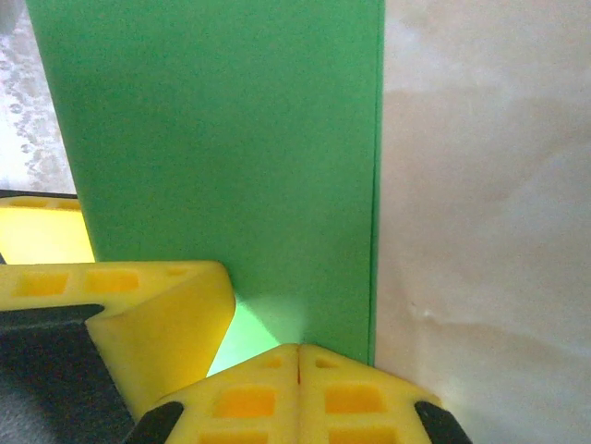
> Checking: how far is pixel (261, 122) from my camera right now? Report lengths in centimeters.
7.6
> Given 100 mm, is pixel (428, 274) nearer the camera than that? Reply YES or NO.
YES
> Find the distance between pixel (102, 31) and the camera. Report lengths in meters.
0.089
